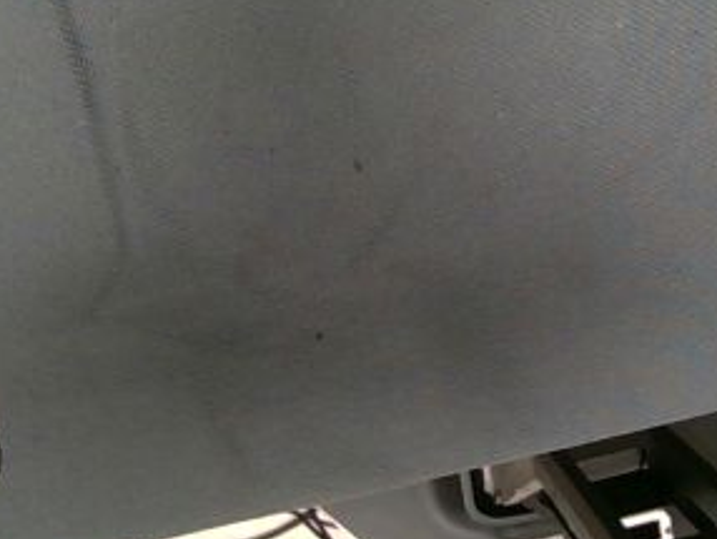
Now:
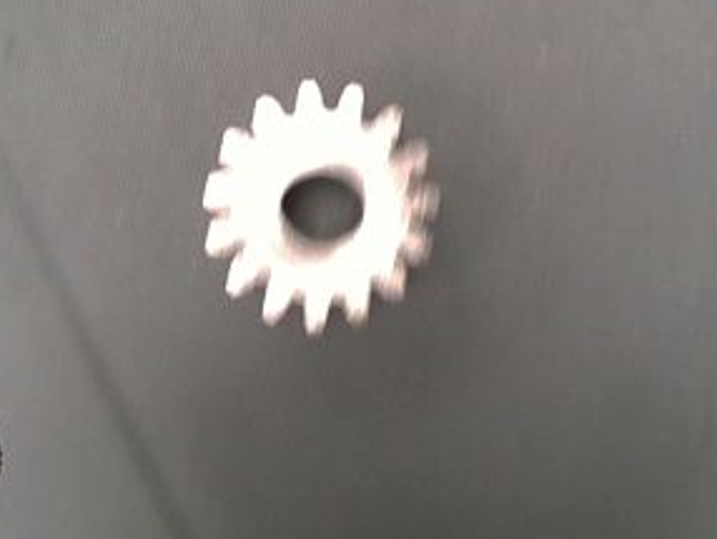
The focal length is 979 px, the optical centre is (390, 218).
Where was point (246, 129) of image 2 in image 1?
out of view
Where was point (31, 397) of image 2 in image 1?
out of view
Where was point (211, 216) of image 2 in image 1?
out of view
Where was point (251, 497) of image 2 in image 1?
out of view
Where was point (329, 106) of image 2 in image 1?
out of view
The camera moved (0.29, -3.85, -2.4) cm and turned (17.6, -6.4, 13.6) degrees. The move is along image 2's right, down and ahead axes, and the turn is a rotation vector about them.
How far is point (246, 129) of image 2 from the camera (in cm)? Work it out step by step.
In image 1: out of view, so can't triangulate
Depth by eye ≈ 18.9 cm
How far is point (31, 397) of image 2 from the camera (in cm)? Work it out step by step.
In image 1: out of view, so can't triangulate
Depth by eye ≈ 18.9 cm
